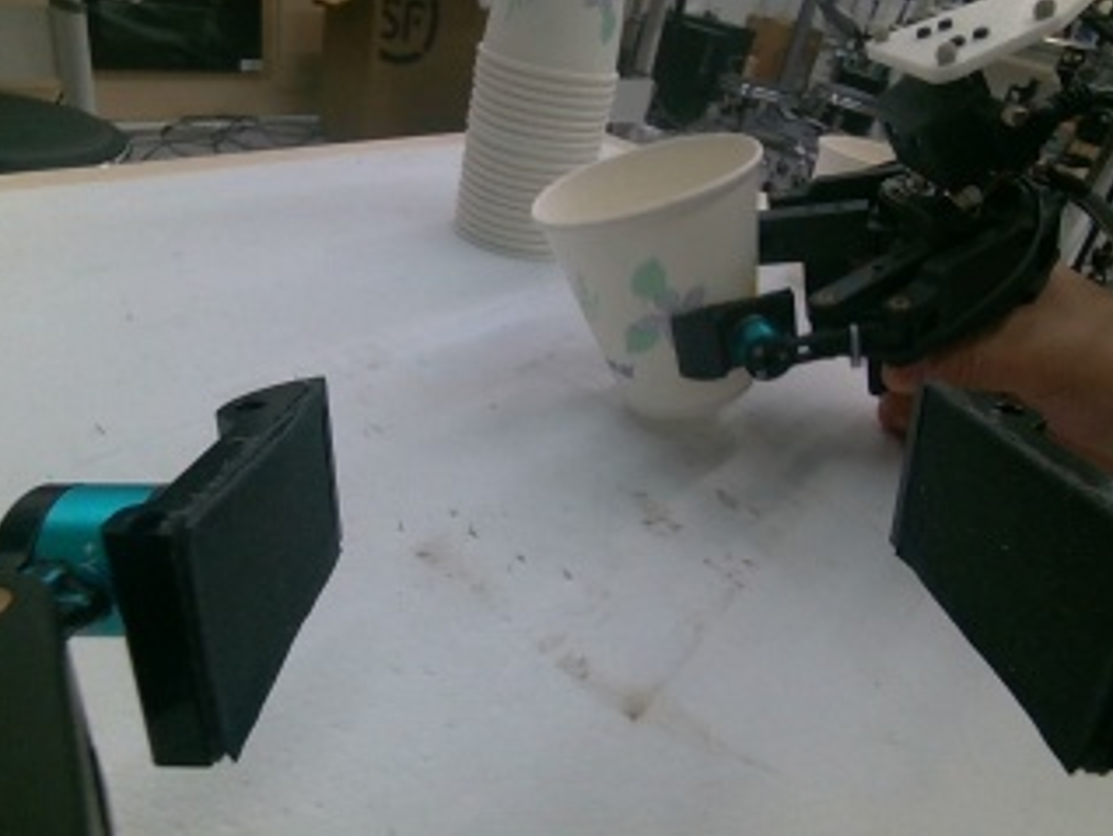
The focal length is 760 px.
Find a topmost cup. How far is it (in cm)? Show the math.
Location: (558, 33)
Edge pixels: (484, 34), (617, 34)
Apparent size = 617 − 484 = 133 px
Real size ≈ 6.4 cm
Depth = focal length × real size / apparent size = 760 × 6.4 / 133 = 36.6 cm
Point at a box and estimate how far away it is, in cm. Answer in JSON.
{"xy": [397, 40], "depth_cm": 248.3}
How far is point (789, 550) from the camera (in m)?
0.24
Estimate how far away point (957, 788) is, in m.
0.18
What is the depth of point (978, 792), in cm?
18.3
